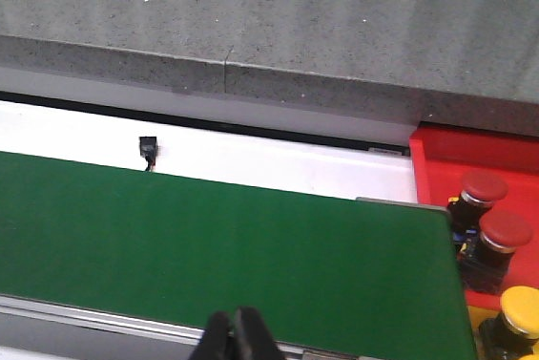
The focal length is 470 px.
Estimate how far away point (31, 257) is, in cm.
34.7
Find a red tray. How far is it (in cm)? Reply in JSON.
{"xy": [445, 152], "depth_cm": 54.0}
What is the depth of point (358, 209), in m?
0.39
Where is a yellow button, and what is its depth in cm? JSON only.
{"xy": [518, 300], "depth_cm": 32.1}
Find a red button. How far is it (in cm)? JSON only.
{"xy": [483, 185], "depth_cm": 40.4}
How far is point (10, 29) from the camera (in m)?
0.56
